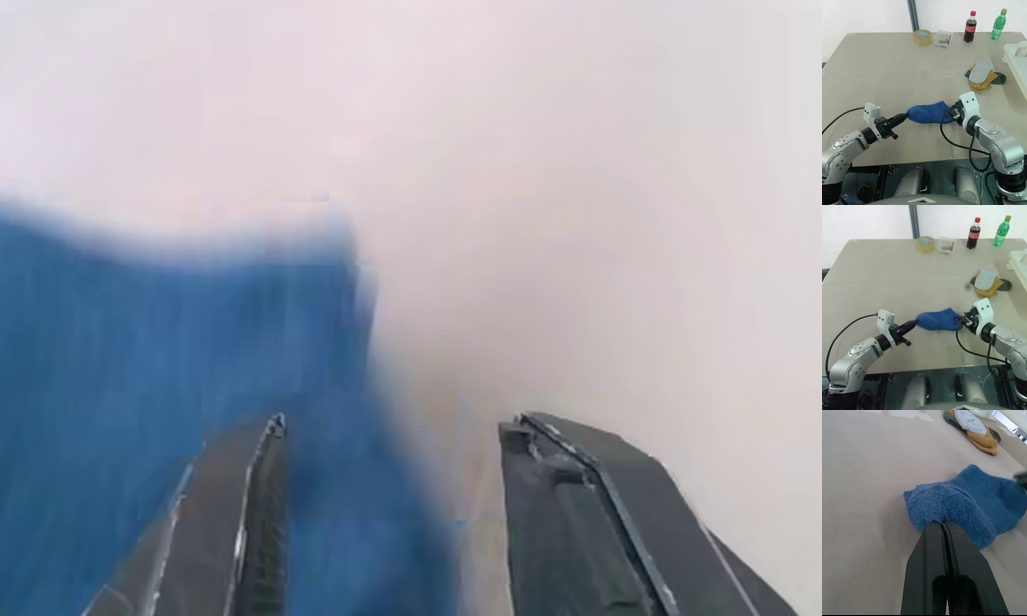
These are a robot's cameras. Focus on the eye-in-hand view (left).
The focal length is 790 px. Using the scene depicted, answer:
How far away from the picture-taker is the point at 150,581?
63mm

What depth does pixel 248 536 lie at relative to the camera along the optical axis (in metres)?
0.07

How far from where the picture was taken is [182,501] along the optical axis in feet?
0.23

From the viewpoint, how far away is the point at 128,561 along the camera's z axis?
0.216ft

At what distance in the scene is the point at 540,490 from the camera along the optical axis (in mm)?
82

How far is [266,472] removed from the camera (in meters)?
0.08

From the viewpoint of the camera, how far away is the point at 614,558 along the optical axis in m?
0.07

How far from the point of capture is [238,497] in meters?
0.07

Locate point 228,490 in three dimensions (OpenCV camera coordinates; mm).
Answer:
(-17, 17, 73)

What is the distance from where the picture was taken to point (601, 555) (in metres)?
0.07
